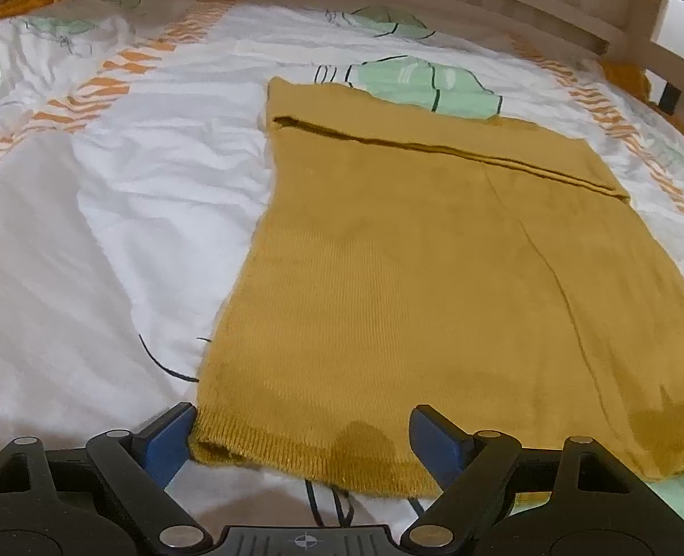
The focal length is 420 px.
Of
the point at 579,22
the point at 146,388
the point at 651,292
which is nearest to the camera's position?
the point at 146,388

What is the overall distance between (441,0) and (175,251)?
1231 mm

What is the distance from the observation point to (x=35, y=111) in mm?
338

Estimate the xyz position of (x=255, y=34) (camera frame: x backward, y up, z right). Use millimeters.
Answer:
(-651, 437, -143)

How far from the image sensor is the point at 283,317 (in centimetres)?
19.0

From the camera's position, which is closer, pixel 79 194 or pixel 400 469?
pixel 400 469

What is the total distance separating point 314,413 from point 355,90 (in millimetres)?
415

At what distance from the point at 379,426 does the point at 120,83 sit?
18.63 inches

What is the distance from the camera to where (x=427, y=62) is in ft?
1.934

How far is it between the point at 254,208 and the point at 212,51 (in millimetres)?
398

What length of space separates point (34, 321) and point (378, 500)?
13.6 centimetres

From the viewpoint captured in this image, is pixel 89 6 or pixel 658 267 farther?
pixel 89 6

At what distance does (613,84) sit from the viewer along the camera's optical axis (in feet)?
3.188

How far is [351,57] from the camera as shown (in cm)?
57.5

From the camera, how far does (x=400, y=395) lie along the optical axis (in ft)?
0.557

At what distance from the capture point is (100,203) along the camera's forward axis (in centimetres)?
21.7

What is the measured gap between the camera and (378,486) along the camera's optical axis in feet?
0.450

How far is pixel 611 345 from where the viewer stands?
0.220 meters

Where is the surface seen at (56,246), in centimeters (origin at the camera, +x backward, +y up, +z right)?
(-15.5, 1.7, -12.4)

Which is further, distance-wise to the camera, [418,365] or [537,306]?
[537,306]

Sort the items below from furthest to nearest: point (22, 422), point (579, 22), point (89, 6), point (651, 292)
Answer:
point (579, 22) → point (89, 6) → point (651, 292) → point (22, 422)

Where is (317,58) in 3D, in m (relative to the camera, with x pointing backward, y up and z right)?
(-0.552, 0.318, -0.030)

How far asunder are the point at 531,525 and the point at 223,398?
114 mm
